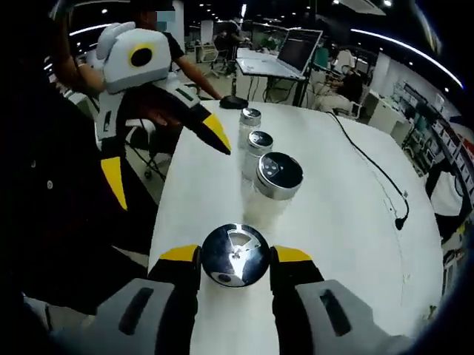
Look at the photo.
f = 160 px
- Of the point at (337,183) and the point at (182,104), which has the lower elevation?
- The point at (337,183).
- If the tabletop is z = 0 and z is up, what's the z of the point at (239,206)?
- About 0.0 cm.
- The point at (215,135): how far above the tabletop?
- About 13.8 cm.
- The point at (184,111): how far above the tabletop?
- About 16.1 cm.
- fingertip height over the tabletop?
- About 10.8 cm.
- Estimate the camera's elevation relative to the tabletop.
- About 24.2 cm.
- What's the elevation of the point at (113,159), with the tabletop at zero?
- About 16.2 cm.
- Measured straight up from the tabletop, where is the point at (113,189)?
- About 14.8 cm.
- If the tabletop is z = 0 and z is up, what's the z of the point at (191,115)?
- About 15.8 cm.
